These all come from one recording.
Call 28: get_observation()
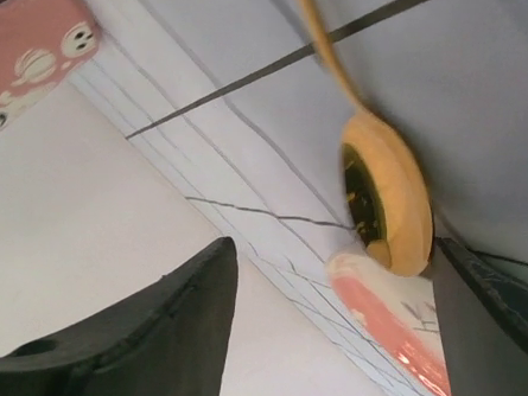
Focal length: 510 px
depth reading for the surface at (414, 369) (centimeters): 32.0
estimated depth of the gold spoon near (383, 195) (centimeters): 14.0
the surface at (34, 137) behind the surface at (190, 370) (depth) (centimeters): 40.6
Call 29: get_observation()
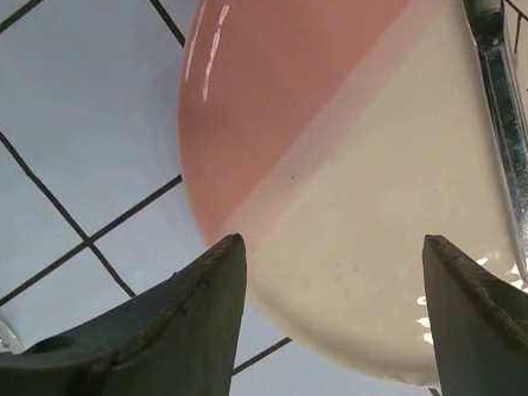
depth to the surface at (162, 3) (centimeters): 19.1
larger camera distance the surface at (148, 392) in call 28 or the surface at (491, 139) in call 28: surface at (491, 139) in call 28
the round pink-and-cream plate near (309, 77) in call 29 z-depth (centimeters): 18.3
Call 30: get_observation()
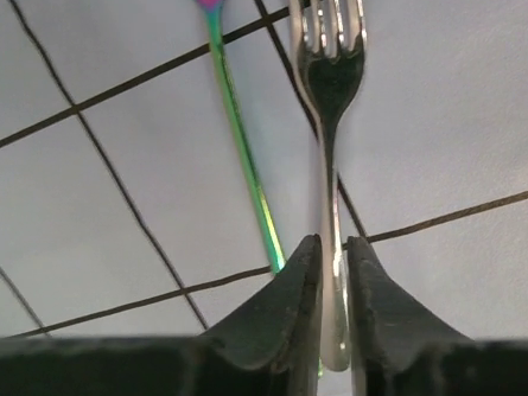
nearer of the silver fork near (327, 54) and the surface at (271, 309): surface at (271, 309)
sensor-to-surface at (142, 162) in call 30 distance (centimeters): 19.9
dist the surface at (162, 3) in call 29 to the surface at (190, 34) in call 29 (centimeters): 2.2
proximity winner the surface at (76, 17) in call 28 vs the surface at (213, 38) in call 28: surface at (213, 38) in call 28
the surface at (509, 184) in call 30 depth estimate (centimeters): 15.7
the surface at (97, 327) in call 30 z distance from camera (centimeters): 24.6
